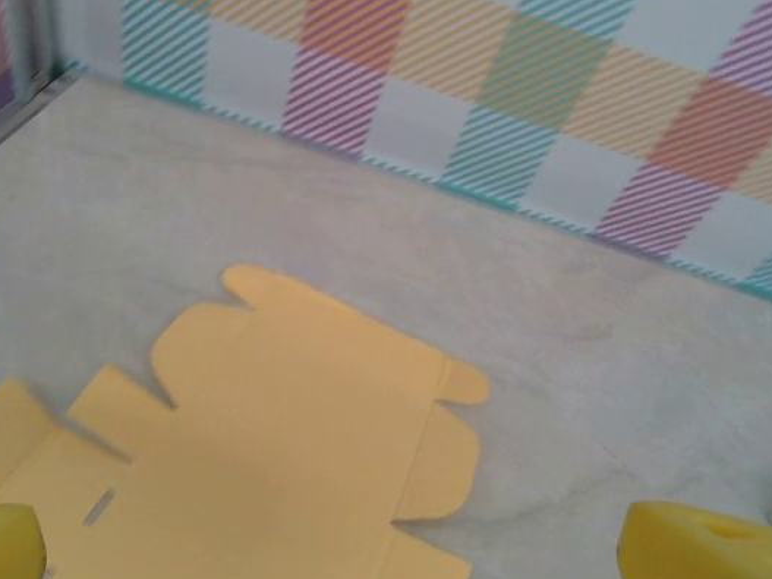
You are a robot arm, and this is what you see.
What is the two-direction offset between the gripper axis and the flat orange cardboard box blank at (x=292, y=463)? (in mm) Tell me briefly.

It's 20 millimetres left and 154 millimetres down.

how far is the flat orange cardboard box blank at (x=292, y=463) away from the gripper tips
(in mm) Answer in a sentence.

Right now, the flat orange cardboard box blank at (x=292, y=463) is 253 millimetres from the gripper tips.

